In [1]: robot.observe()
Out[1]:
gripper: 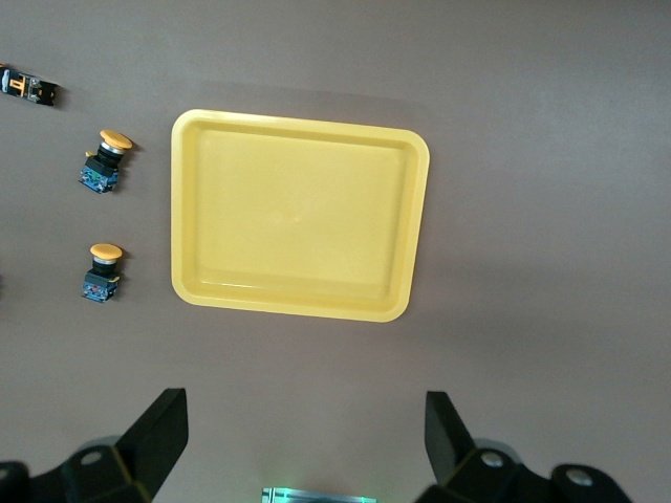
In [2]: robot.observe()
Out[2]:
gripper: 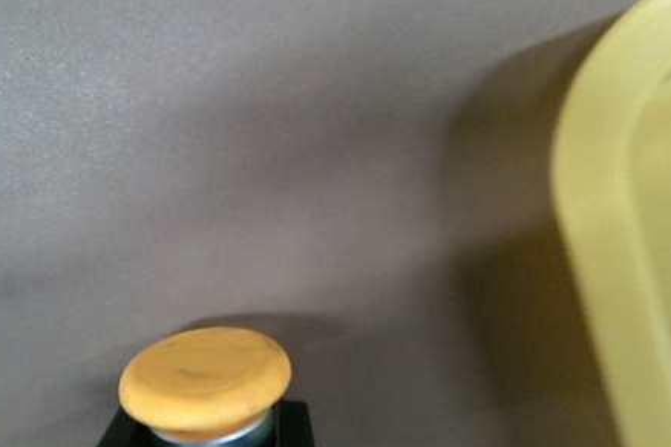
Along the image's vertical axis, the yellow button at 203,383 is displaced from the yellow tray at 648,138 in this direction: down.
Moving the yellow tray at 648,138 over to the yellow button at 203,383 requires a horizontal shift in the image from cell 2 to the left.
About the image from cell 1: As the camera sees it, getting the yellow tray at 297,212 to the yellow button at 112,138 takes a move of 233 millimeters left, 90 millimeters up and 52 millimeters back.
